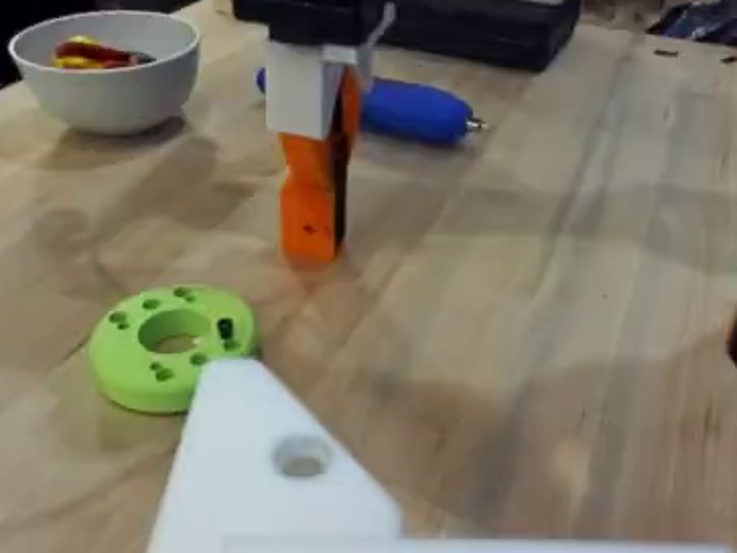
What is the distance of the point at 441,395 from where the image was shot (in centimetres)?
39.7

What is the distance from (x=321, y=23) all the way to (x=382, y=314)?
175mm

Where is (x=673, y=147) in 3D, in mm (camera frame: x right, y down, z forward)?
(270, -114, 647)

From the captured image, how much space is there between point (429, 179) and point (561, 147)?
0.446 feet

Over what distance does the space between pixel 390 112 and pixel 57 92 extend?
0.263 m

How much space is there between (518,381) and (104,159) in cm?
38.9

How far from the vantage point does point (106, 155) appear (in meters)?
0.614

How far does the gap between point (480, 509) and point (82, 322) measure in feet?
0.842

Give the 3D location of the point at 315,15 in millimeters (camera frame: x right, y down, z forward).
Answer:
(-25, -125, 357)

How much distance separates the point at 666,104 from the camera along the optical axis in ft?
2.371

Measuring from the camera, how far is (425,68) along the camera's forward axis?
2.587 ft

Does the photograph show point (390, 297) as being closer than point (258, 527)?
No

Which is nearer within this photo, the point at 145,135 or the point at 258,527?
the point at 258,527

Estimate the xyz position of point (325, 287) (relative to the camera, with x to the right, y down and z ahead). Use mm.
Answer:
(-27, 7, 472)

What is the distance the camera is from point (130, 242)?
51.0 centimetres

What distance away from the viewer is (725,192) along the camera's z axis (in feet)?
1.918

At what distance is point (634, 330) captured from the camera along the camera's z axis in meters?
0.444

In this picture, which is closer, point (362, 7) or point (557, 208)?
point (362, 7)

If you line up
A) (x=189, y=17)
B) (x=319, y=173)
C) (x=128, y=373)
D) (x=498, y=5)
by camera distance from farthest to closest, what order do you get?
(x=189, y=17) → (x=498, y=5) → (x=319, y=173) → (x=128, y=373)

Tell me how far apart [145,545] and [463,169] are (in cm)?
39.1

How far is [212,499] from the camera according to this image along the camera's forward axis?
0.405 ft

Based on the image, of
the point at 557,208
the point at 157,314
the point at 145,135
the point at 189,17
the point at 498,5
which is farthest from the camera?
the point at 189,17

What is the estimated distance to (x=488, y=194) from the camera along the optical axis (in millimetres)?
573
